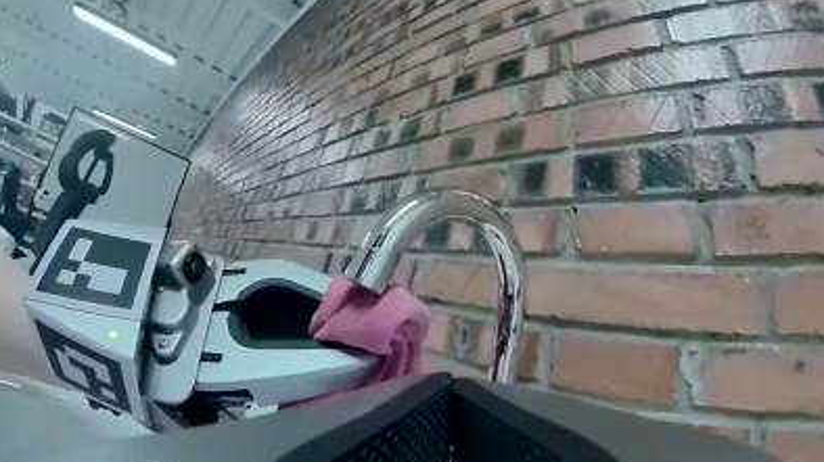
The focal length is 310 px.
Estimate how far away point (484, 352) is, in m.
0.321
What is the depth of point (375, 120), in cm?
60.1
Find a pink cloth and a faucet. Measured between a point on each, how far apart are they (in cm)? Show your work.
Pink cloth: at (387, 325), depth ≈ 16.1 cm
Faucet: at (415, 212), depth ≈ 17.7 cm
Difference in the image plane ≈ 6.1 cm
Depth difference = 17.7 − 16.1 = 1.6 cm
Distance = √(difference in the image plane² + depth difference²) = √(6.1² + 1.6²) = 6.3 cm
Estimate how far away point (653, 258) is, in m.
0.253
